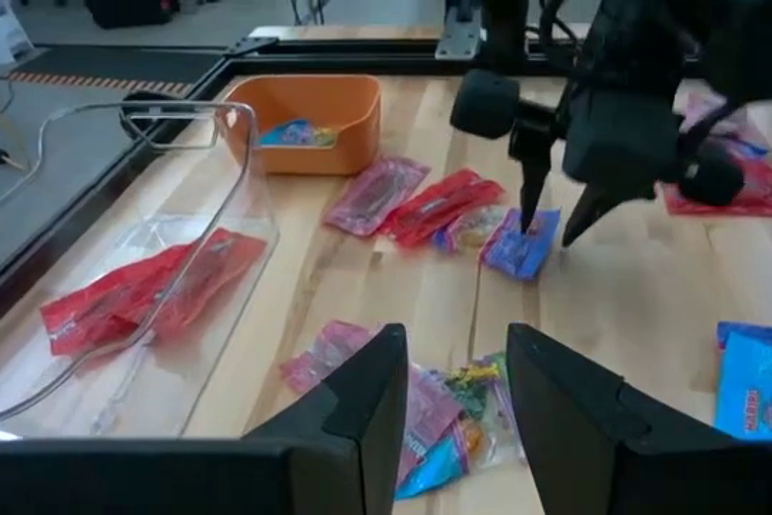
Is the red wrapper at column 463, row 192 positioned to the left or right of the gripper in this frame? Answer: right
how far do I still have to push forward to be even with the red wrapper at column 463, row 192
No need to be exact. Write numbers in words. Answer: twelve inches
